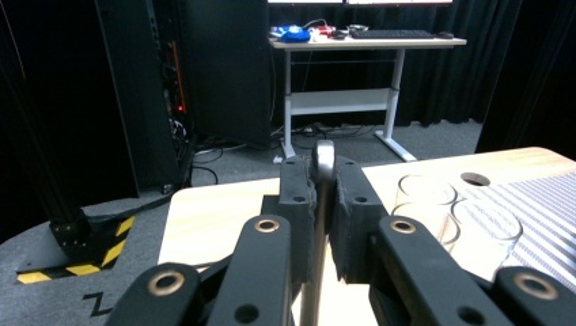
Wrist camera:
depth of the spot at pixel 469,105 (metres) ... 2.44
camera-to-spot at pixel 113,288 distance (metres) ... 1.07
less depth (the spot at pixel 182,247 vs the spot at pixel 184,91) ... spot at pixel 182,247
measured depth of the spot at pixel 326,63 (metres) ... 1.98
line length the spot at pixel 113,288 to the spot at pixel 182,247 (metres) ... 0.90
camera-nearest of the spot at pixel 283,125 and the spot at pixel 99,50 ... spot at pixel 99,50
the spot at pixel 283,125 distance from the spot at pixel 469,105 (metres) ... 1.60
